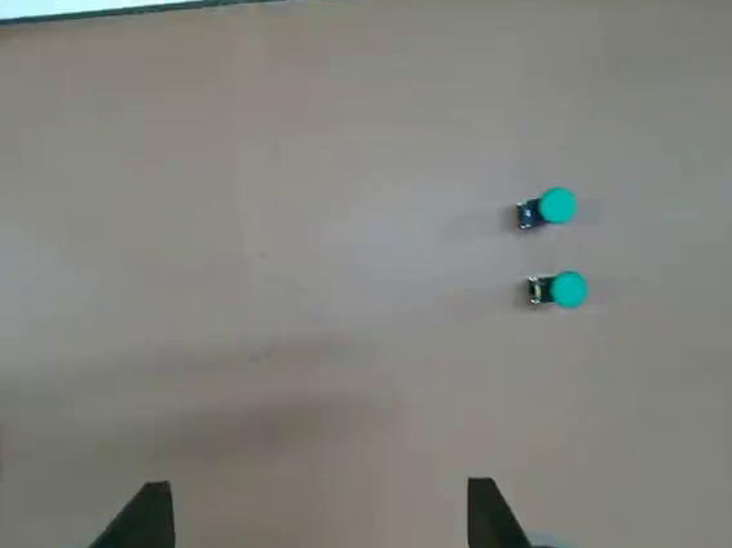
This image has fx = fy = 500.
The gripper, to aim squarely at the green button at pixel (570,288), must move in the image up.
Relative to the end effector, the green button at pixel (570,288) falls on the right.
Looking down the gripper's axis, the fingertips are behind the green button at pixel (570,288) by 37.5 centimetres.
